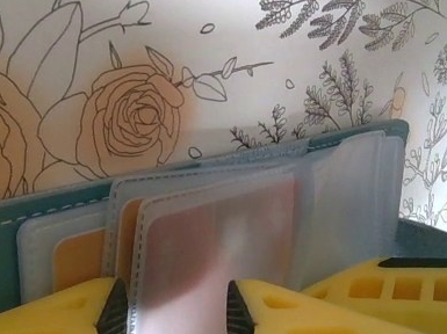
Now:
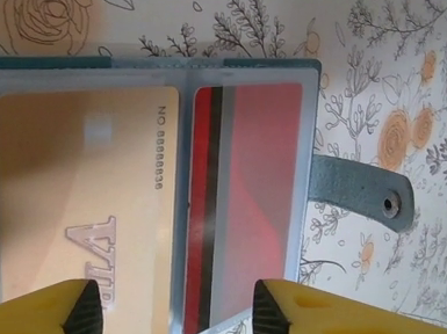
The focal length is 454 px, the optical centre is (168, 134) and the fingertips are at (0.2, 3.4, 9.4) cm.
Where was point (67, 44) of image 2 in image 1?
[157, 152]
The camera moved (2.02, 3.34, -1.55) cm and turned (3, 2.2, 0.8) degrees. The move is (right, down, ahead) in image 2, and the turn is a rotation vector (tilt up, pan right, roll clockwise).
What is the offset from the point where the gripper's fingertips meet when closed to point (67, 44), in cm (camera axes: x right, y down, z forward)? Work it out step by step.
Match in image 1: (157, 152)
Lens distortion: small
Without the rotation = (157, 152) rotated by (-3, -2.2, -0.8) degrees = (140, 176)
Disparity in y = 176 − 44 = 132 px
Pixels from centre = 176 − 134 = 42 px
Depth = (focal length × move down − pixels from centre × move ahead) ÷ disparity = (454 × 3.34 − 42 × (-1.55)) ÷ 132 = (1516.36 − (-65.1)) ÷ 132 = 1581.46 ÷ 132 = 12.0 cm
Right of the camera = (x − centre x) × depth ÷ focal length = (67 − 168) × 12.0 ÷ 454 = -2.7 cm
Down from the camera = (y − centre y) × depth ÷ focal length = (44 − 134) × 12.0 ÷ 454 = -2.4 cm
Offset = (right, down, depth) − fingertips = (-2.7, -2.4, 12.0) − (0.2, 3.4, 9.4) = (-2.9, -5.8, 2.6) cm
Between the fingers? no
